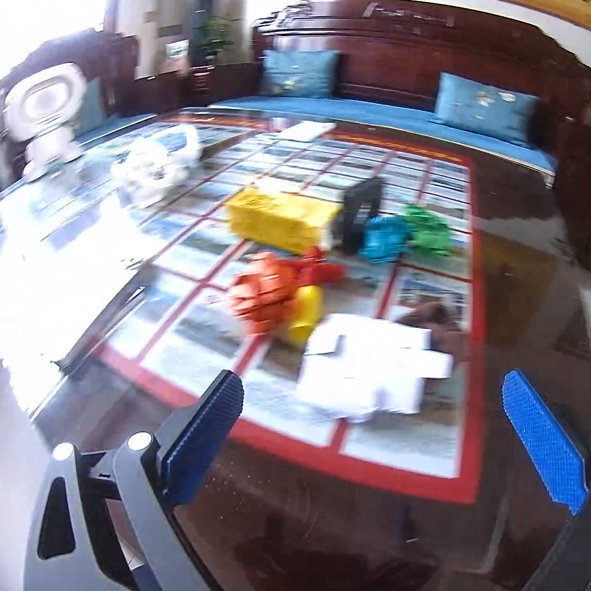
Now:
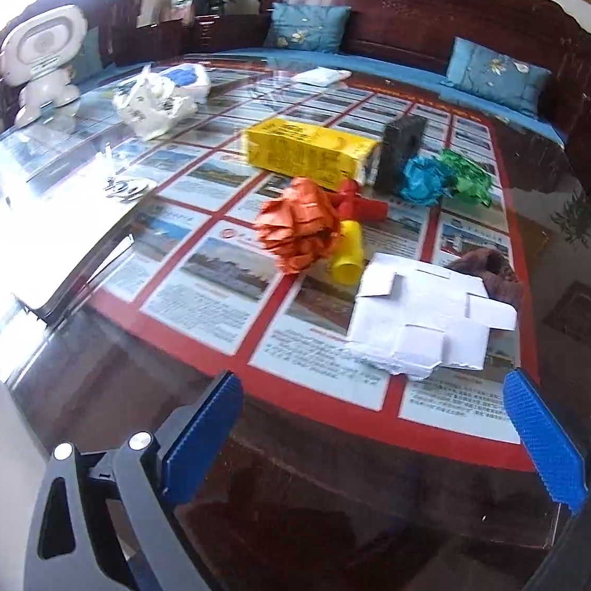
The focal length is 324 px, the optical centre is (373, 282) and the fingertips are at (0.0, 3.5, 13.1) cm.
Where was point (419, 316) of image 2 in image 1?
[358, 369]
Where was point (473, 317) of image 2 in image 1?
[407, 368]
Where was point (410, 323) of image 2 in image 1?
[349, 376]
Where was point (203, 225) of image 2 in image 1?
[191, 292]
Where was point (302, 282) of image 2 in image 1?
[271, 341]
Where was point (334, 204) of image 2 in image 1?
[297, 270]
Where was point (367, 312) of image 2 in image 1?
[313, 367]
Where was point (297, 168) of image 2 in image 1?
[272, 236]
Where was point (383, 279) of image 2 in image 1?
[328, 339]
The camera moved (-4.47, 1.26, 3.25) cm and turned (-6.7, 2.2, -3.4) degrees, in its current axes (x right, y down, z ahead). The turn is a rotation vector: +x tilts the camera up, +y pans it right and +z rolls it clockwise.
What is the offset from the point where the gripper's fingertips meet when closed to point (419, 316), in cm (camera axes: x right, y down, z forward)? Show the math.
Same point in image 1: (358, 369)
Lens distortion: small
Without the rotation = (358, 369) rotated by (6.7, -2.2, 3.4) degrees = (342, 328)
Parallax in x = 342 - 419 = -77 px
Pixels from centre = 342 - 373 = -31 px
Depth = (focal length · move right - pixels from centre · move ahead) / parallax = (324 · (-4.47) - (-31) · 3.25) / (-77) = (-1448.28 - (-100.75)) / (-77) = -1347.53 / (-77) = 17.5 cm
Right of the camera = (x - centre x) · depth / focal length = (419 - 373) · 17.5 / 324 = 2.5 cm
Down from the camera = (y - centre y) · depth / focal length = (316 - 282) · 17.5 / 324 = 1.8 cm
Offset = (right, down, depth) - fingertips = (2.5, 1.8, 17.5) - (0.0, 3.5, 13.1) = (2.5, -1.7, 4.4) cm
If I closed now, would that point be between the fingertips? no
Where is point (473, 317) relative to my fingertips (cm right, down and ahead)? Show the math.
Same point in image 1: (407, 368)
Lens distortion: small
Without the rotation = (407, 368) rotated by (6.7, -2.2, 3.4) degrees = (390, 330)
Parallax in x = 390 - 473 = -83 px
Pixels from centre = 390 - 373 = 17 px
Depth = (focal length · move right - pixels from centre · move ahead) / parallax = (324 · (-4.47) - 17 · 3.25) / (-83) = (-1448.28 - 55.25) / (-83) = -1503.53 / (-83) = 18.1 cm
Right of the camera ≈ 5.8 cm
Down from the camera ≈ 2.0 cm
Offset = (right, down, depth) - fingertips = (5.8, 2.0, 18.1) - (0.0, 3.5, 13.1) = (5.8, -1.5, 5.0) cm
If I closed now, would that point be between the fingertips? no
